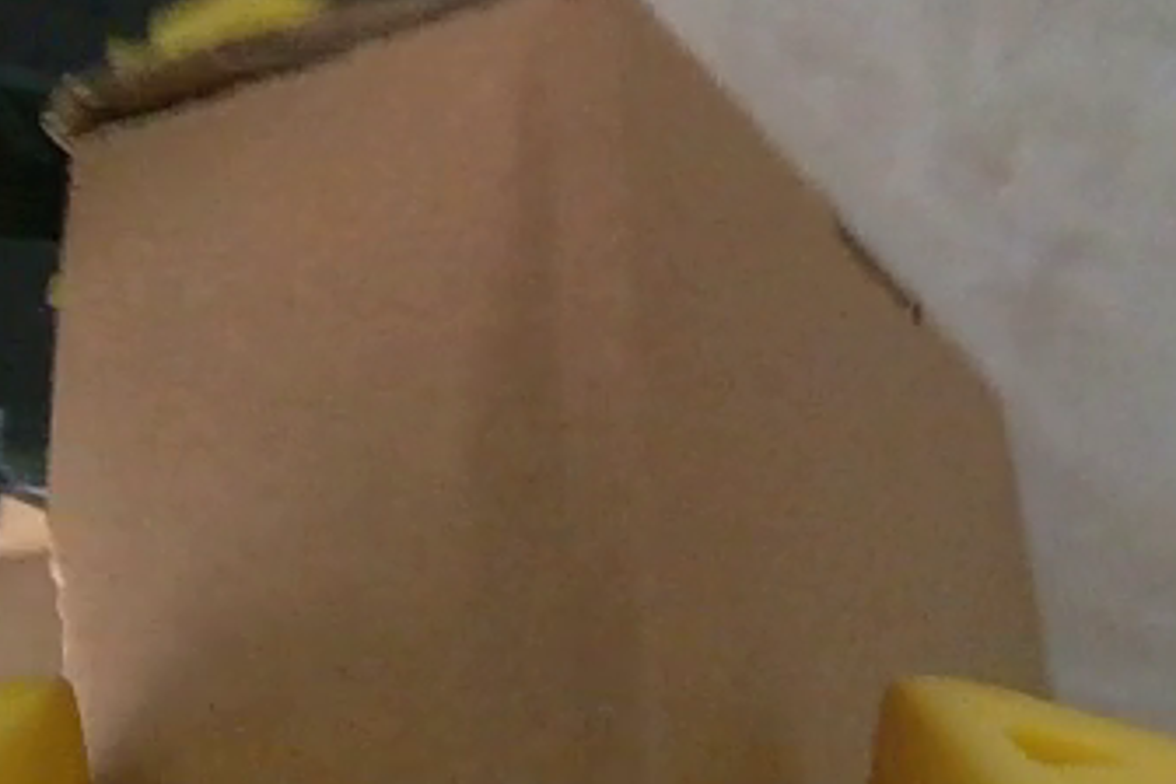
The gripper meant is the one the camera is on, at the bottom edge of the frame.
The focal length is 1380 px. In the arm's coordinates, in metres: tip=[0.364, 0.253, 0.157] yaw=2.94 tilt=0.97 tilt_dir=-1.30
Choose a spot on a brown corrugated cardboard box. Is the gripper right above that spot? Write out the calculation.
Brown corrugated cardboard box: at (523, 491)
Going straight down, the gripper lands at: (482, 748)
Offset right in the image: about 0.010 m
Offset up in the image: about 0.014 m
Image right, in the arm's axes = (cos(yaw), sin(yaw)) = (cos(2.94), sin(2.94)) = (-0.980, 0.200)
Image up, in the arm's axes = (-sin(yaw), cos(yaw)) = (-0.200, -0.980)
Move = offset right * image right + offset up * image up = 0.010 * (-0.980, 0.200) + 0.014 * (-0.200, -0.980) = (-0.013, -0.012) m
New position = tip + move = (0.364, 0.253) + (-0.013, -0.012) = (0.351, 0.241) m
Distance to move = sqrt((-0.013)^2 + (-0.012)^2) = 0.018 m
Lined up (within 0.02 m)? 0.018 < 0.02, so yes
